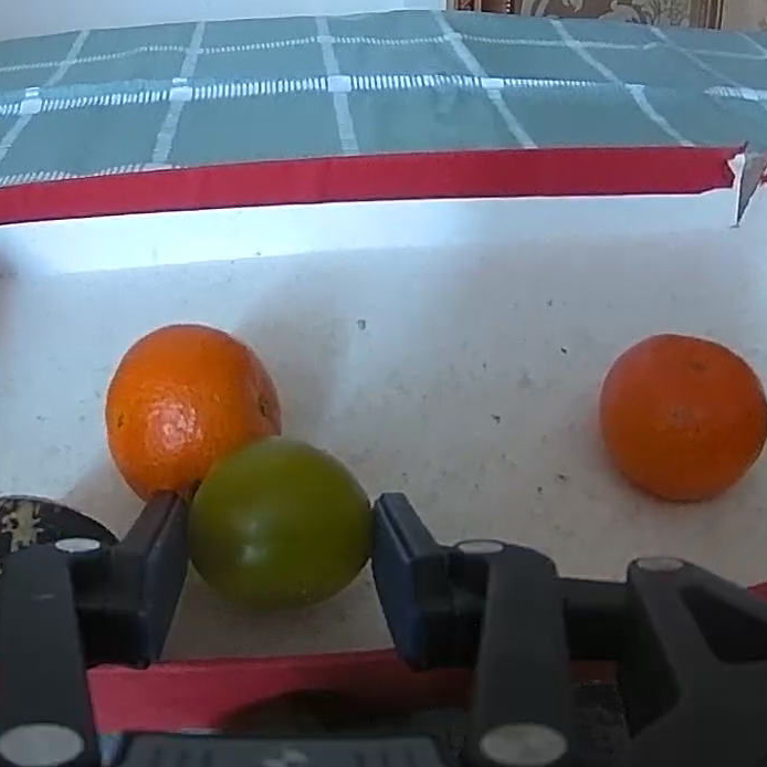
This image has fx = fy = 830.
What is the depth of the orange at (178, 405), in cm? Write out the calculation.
True size ≈ 3.8 cm
Endpoints: (109, 450), (256, 355)
Apparent size = √((256 - 109)² + (450 - 355)²) = 175 px
Distance = focal length × true size / apparent size = 830 × 3.8 / 175 = 18.0 cm
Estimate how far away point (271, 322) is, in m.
0.258
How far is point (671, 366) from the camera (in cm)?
18.7
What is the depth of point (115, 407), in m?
0.177
